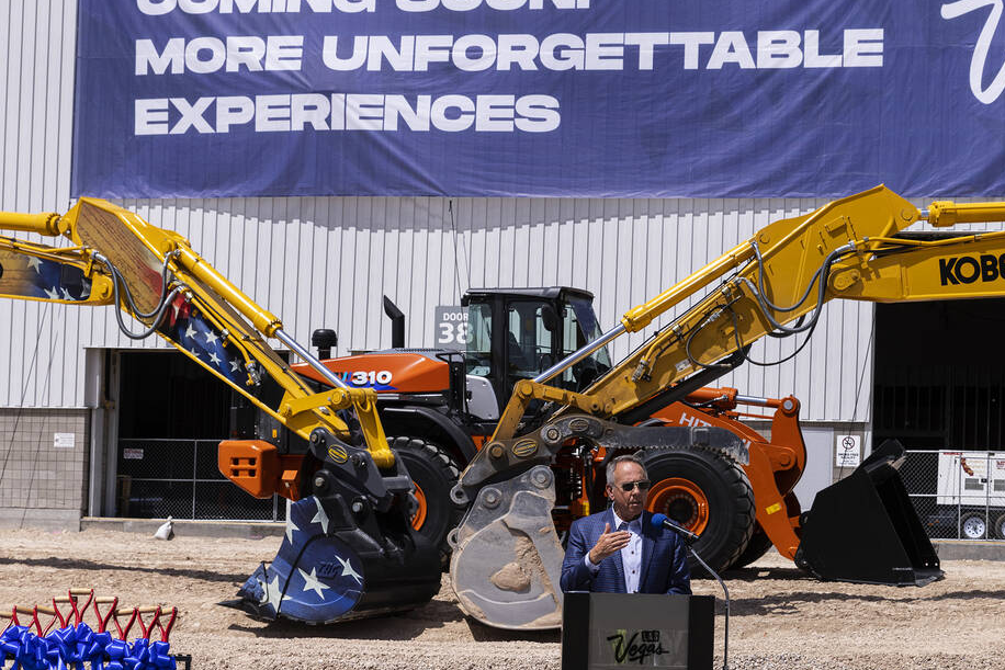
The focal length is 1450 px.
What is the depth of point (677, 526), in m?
6.051
